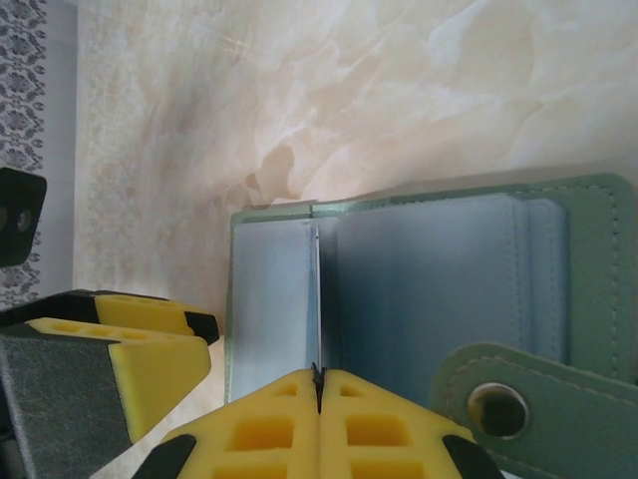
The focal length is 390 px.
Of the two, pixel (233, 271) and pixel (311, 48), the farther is pixel (233, 271).
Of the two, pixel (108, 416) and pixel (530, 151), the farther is pixel (108, 416).
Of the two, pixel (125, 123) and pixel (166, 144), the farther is pixel (125, 123).
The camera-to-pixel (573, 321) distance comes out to 0.085 metres.
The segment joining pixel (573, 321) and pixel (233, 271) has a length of 0.149 metres.
